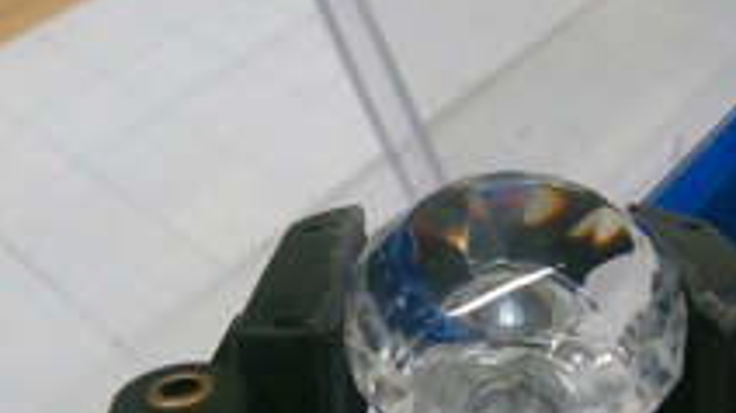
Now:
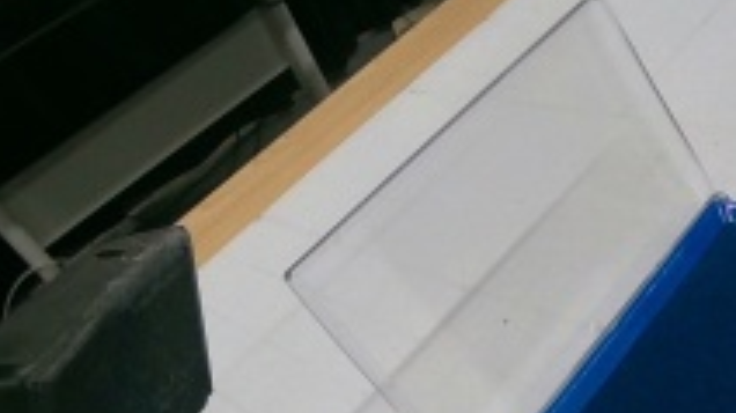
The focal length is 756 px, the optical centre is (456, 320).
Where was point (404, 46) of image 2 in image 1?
out of view
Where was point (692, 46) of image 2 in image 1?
out of view
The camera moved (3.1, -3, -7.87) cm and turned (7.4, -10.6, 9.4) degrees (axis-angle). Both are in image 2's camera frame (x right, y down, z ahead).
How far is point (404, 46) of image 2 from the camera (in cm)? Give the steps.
In image 1: out of view, so can't triangulate
Depth by eye ≈ 52.8 cm
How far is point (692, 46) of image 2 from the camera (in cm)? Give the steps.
In image 1: out of view, so can't triangulate
Depth by eye ≈ 37.2 cm
